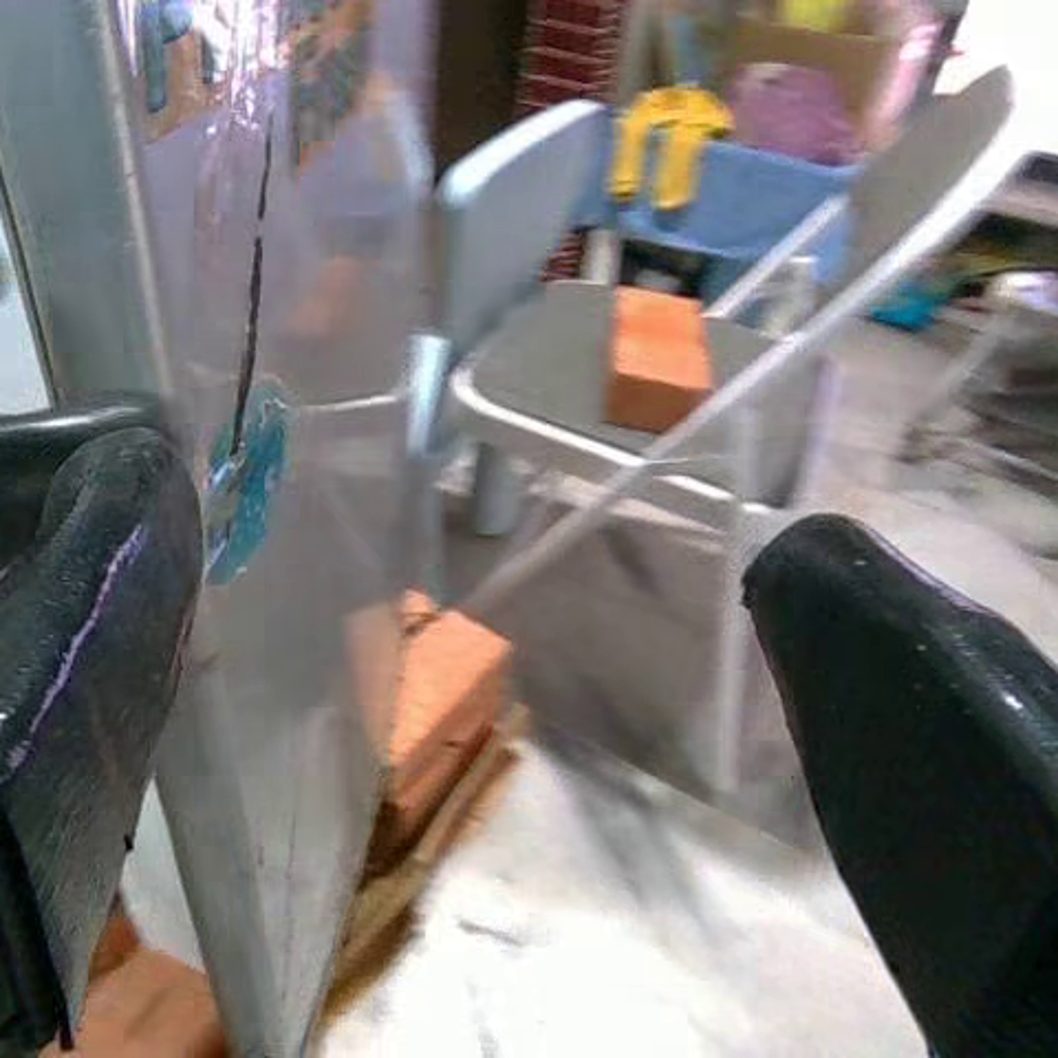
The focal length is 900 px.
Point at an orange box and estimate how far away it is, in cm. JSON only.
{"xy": [657, 380], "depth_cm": 85.8}
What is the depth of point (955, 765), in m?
0.069
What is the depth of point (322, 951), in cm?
69.6
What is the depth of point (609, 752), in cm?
103.9
